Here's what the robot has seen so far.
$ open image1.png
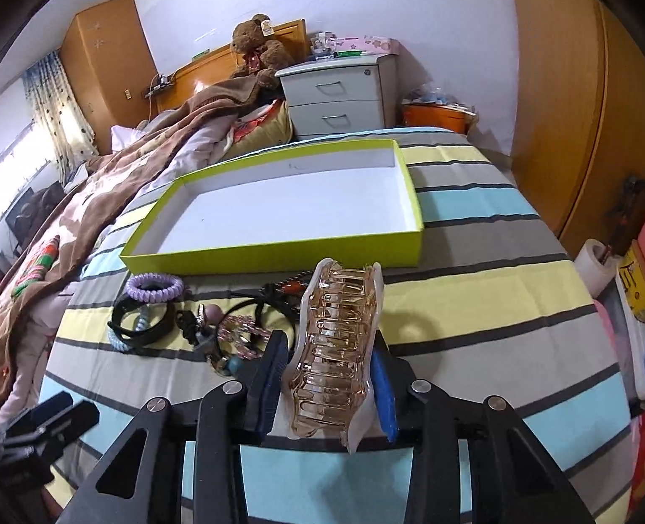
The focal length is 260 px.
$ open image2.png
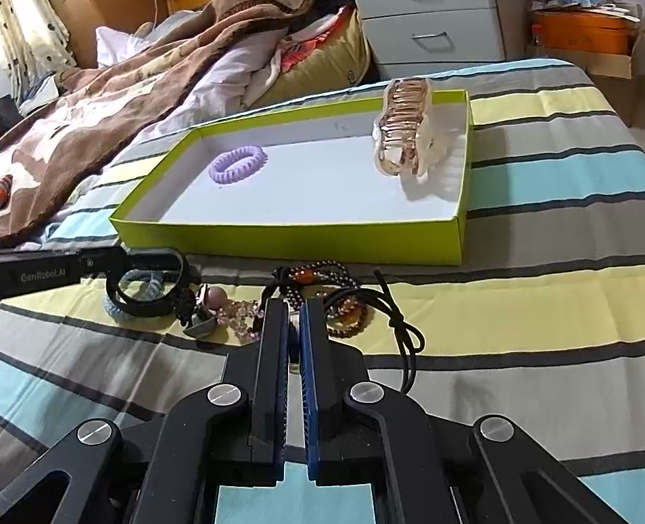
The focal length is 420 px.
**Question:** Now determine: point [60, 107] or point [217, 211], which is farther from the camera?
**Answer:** point [60, 107]

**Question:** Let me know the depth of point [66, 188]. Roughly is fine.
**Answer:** about 0.64 m

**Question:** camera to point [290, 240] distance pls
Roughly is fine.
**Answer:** about 0.25 m

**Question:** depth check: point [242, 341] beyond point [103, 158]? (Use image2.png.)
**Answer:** no

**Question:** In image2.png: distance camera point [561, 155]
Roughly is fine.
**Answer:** about 0.25 m

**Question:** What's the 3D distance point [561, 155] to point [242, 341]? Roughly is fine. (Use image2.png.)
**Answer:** about 0.24 m

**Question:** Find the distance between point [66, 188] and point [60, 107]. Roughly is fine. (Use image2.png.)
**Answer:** about 1.31 m

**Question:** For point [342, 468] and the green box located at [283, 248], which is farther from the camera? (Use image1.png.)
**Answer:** the green box located at [283, 248]

